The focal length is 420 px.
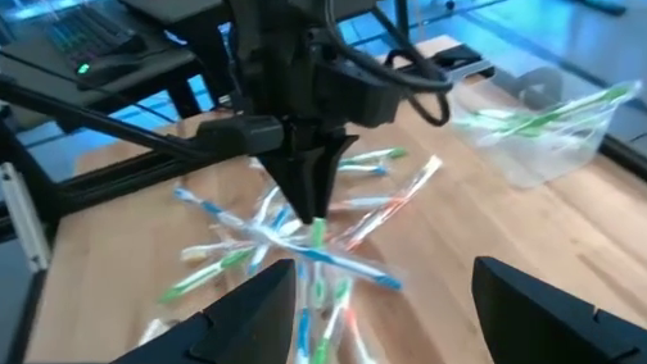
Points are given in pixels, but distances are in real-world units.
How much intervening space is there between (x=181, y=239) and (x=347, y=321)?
0.268 metres

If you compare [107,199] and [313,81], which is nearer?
[313,81]

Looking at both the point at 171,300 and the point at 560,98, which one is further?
the point at 560,98

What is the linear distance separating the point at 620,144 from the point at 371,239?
0.342 metres

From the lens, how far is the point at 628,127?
1.806 metres

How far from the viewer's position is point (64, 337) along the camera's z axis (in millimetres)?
471

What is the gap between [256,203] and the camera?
1.821ft

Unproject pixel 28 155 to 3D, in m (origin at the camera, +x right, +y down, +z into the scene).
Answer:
(-0.408, -0.036, 0.601)

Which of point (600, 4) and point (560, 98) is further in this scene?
point (600, 4)

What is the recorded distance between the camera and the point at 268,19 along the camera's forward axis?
0.301m

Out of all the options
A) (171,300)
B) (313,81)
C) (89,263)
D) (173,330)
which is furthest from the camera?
(89,263)

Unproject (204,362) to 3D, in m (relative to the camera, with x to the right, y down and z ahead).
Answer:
(-0.016, 0.025, 0.057)

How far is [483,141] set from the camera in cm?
56.6

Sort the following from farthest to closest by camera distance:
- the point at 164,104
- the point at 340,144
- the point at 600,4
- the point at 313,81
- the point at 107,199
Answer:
the point at 600,4 > the point at 164,104 > the point at 107,199 > the point at 340,144 > the point at 313,81

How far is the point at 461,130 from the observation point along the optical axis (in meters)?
0.602

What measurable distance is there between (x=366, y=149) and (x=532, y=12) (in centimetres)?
303.2

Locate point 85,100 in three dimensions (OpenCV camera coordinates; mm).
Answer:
(-441, -151, 803)

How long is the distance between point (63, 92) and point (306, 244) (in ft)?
2.143

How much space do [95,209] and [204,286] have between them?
0.912 ft

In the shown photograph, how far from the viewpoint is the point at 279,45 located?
30.5cm

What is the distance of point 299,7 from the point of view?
23.8 cm

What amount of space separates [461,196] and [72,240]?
54.0cm

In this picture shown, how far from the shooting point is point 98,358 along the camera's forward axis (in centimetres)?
44.0
